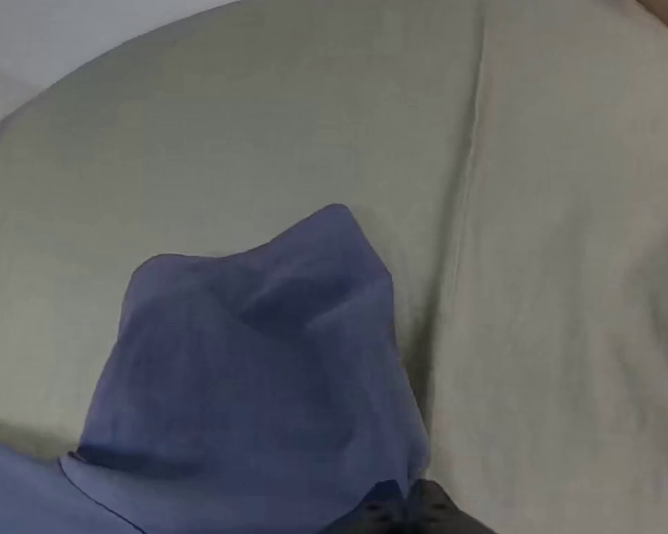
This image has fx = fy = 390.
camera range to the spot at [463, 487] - 12.1 cm
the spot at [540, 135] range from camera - 22.5 cm
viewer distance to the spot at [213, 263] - 20.9 cm
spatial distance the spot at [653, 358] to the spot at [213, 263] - 22.5 cm
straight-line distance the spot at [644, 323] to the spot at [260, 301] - 18.3 cm
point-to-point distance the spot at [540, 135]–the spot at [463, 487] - 21.8 cm
